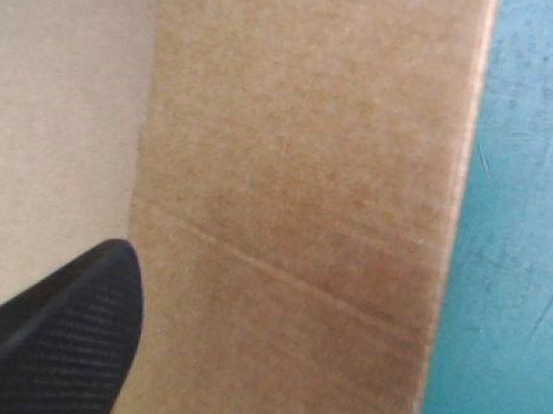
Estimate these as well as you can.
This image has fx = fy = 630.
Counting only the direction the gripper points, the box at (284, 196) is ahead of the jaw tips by 1.0 inches.
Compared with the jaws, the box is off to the left.
